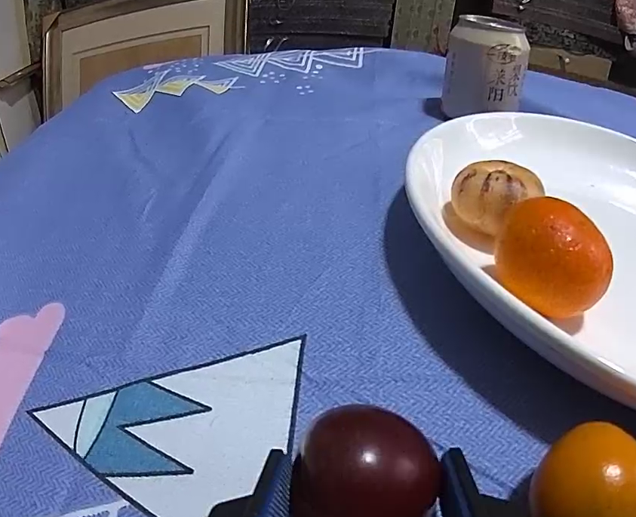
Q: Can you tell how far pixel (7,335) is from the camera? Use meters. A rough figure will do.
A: About 0.18 m
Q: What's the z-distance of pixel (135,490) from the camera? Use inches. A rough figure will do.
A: About 5 in
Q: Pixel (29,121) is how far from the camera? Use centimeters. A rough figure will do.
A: About 124 cm
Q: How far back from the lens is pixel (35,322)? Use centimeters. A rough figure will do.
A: About 19 cm
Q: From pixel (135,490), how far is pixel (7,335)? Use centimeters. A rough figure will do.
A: About 11 cm
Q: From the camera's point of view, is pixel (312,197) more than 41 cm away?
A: No
